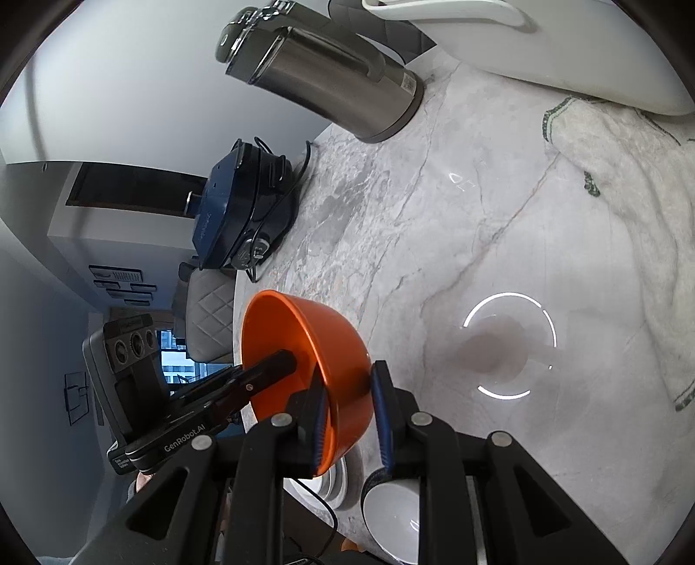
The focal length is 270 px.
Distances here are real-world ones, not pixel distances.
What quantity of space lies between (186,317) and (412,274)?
3.969ft

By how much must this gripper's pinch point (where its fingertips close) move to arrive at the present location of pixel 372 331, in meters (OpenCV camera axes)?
(0.027, -0.001, 0.188)

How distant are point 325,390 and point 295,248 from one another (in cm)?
43.5

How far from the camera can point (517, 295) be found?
0.632ft

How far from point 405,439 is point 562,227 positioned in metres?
0.21

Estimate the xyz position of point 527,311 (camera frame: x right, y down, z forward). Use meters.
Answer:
(0.144, 0.007, 0.181)

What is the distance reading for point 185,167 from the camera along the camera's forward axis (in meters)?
0.98

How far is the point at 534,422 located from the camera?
161mm

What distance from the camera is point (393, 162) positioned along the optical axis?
31.4cm

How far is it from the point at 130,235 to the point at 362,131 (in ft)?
7.25

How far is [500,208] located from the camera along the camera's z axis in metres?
0.21

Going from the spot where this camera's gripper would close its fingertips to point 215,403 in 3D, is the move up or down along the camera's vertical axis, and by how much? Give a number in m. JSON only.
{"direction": "down", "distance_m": 0.020}

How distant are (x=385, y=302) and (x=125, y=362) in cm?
26.5

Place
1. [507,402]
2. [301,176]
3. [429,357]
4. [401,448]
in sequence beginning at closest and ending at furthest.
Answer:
[401,448] < [507,402] < [429,357] < [301,176]

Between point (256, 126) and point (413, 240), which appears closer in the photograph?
point (413, 240)

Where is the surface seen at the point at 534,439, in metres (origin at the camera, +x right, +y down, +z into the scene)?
(0.150, 0.112, 0.157)

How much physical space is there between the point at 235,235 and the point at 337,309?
0.28 meters

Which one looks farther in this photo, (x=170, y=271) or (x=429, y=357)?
(x=170, y=271)

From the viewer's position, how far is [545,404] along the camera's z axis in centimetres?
15.7

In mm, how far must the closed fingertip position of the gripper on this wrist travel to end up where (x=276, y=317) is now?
64

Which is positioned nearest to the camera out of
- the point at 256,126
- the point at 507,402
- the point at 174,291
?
the point at 507,402

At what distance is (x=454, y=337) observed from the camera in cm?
23.2

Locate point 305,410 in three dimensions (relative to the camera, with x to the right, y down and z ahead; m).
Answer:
(-0.015, 0.037, 0.085)

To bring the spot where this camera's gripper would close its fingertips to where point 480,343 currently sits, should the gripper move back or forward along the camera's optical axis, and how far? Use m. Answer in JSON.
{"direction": "forward", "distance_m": 0.082}

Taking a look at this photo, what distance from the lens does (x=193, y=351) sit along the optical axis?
42.75 inches

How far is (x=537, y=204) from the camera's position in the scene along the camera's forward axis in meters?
0.18

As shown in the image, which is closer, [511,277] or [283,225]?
[511,277]
